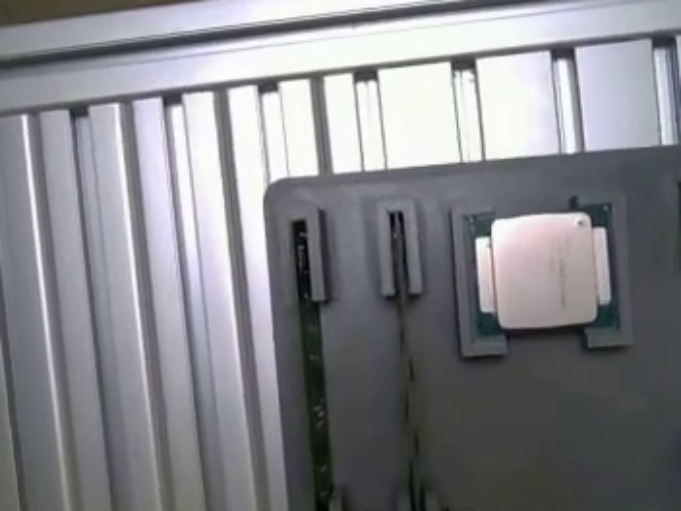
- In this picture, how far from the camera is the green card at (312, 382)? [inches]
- approx. 11.9 in
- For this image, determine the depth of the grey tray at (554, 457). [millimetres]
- approx. 295 mm
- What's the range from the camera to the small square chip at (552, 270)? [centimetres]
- approx. 28.5 cm
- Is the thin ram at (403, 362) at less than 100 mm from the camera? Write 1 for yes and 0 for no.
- 0
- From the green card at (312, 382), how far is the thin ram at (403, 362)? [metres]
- approx. 0.037 m
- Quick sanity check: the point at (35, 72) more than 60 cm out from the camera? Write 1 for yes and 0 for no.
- 0
